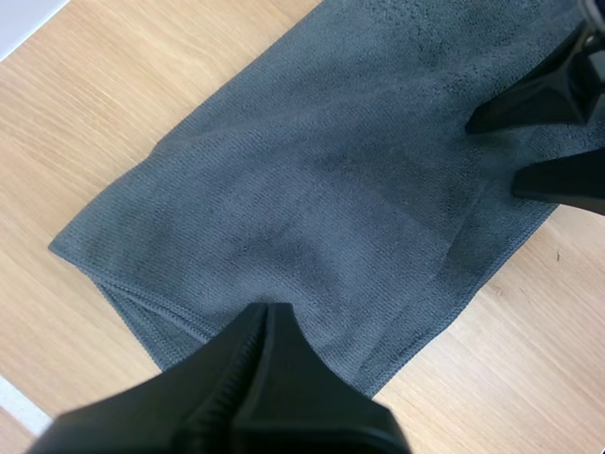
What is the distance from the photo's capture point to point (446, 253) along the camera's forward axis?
0.743 ft

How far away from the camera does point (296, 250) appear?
216mm

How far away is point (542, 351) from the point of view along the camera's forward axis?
0.240 metres

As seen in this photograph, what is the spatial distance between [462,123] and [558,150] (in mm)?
70

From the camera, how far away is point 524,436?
235 millimetres

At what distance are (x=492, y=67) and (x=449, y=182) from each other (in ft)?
0.247

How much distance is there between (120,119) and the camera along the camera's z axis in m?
0.225

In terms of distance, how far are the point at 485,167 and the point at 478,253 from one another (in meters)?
0.055

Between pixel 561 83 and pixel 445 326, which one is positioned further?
pixel 445 326

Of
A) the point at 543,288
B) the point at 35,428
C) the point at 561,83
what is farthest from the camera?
the point at 543,288

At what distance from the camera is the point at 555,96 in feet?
0.584

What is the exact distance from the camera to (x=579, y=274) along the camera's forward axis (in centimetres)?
24.6

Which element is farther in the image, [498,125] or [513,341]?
[513,341]

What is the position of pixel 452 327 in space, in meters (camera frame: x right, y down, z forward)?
(0.092, 0.066, 0.235)

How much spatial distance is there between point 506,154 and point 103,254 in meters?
0.249

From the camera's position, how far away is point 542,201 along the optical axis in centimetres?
22.3

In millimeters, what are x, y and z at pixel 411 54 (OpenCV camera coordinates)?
(65, -107, 229)

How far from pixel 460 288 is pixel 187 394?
20.1cm

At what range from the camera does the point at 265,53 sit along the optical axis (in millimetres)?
225

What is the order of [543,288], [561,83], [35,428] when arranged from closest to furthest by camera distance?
[561,83]
[35,428]
[543,288]

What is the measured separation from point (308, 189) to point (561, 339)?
195mm

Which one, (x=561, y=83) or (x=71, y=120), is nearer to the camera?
(x=561, y=83)

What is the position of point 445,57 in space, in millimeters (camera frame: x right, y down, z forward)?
(87, -106, 231)
